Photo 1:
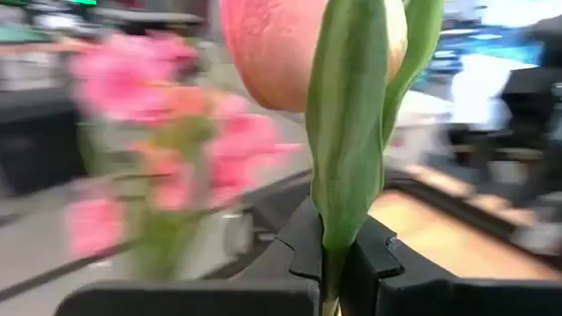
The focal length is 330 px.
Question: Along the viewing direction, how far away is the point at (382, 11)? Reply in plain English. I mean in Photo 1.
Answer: 2.6 inches, roughly.

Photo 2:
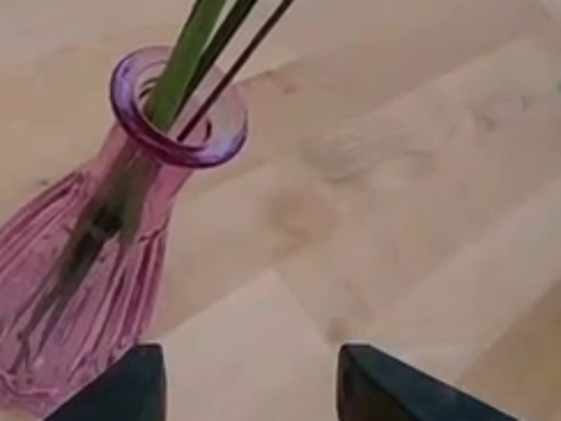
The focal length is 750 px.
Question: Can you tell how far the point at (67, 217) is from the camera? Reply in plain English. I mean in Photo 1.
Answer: Roughly 77.0 inches.

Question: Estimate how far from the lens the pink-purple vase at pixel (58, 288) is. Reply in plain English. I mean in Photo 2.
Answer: Approximately 8.8 inches.

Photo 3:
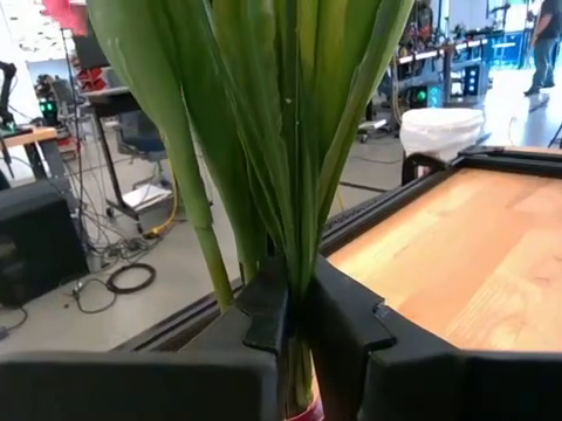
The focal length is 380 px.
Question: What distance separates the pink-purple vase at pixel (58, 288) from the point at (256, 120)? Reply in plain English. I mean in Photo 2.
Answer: I get 7.8 inches.

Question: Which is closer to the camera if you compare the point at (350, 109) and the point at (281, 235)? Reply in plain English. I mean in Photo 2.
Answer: The point at (281, 235) is closer to the camera.

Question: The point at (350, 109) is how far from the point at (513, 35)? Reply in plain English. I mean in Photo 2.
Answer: Just about 7.8 inches.

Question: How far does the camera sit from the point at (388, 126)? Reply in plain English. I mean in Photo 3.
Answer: About 185.9 inches.

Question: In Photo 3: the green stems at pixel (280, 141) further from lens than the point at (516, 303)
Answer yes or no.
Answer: no

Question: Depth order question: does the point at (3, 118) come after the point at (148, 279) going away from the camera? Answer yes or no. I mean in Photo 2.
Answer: yes

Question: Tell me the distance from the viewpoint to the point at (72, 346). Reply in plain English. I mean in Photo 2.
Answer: 9.5 inches from the camera.

